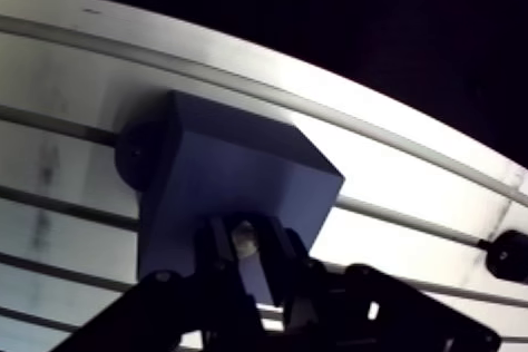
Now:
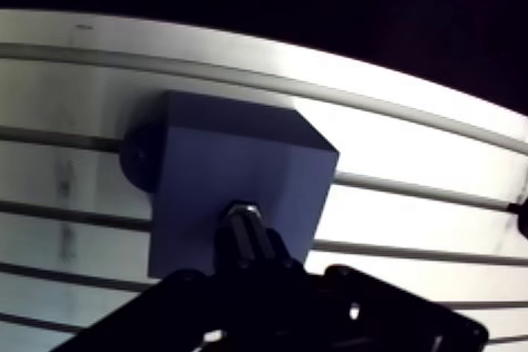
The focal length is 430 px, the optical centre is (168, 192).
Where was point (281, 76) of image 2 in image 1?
[283, 89]
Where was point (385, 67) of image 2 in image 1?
[385, 94]
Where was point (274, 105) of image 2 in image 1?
[274, 118]
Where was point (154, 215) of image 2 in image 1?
[141, 214]
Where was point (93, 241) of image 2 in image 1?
[69, 232]
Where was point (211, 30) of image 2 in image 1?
[221, 34]
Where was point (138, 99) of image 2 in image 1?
[137, 93]
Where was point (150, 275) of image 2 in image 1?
[138, 275]
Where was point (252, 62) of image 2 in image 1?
[257, 72]
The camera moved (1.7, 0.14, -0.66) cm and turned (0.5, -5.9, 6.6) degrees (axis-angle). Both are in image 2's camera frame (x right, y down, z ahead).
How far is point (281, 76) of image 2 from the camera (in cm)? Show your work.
Match in image 1: (283, 89)
Lens distortion: too large to triangulate
Estimated depth ~ 22.6 cm
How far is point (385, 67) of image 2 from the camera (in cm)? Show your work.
Match in image 1: (385, 94)
Lens distortion: too large to triangulate
Estimated depth ~ 22.3 cm
